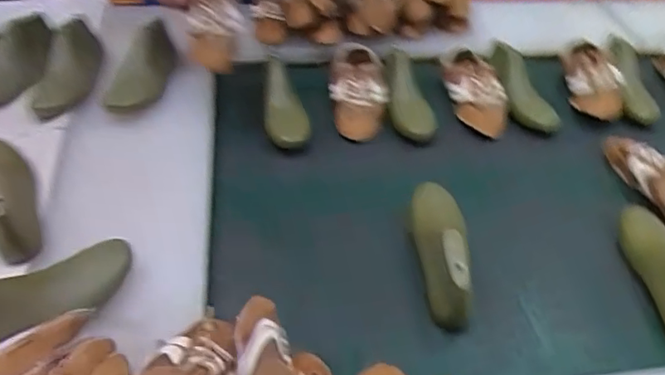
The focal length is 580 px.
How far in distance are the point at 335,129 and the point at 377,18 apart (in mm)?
296

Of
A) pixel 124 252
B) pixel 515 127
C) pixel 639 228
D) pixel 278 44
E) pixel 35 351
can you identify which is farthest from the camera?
pixel 278 44

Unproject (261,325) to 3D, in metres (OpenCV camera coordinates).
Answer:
(-0.071, 0.138, 0.586)

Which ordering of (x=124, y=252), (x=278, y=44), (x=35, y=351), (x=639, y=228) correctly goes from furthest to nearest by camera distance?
(x=278, y=44) → (x=639, y=228) → (x=124, y=252) → (x=35, y=351)

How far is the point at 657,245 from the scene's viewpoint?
0.835 m

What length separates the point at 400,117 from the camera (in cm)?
107.1

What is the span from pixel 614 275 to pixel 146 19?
0.961 metres

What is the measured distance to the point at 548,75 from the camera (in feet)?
4.078

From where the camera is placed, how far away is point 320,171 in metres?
1.054

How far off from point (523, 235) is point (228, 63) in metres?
0.644

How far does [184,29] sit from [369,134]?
1.311 feet

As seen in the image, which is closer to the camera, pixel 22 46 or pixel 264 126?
pixel 264 126

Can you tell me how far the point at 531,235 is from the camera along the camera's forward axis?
98.0 cm

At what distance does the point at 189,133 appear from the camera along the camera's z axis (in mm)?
1103

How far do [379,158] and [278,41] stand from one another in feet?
1.253

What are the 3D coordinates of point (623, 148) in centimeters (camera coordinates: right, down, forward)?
(53.1, -7.1, 104.2)

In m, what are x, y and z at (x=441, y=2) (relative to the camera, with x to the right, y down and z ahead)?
(0.253, -0.430, 1.343)

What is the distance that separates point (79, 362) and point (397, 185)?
621 millimetres

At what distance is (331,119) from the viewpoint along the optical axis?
3.794 feet

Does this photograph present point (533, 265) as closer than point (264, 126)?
Yes

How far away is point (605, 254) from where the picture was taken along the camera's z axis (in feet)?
3.074

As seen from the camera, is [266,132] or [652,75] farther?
[652,75]

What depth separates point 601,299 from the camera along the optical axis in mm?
880
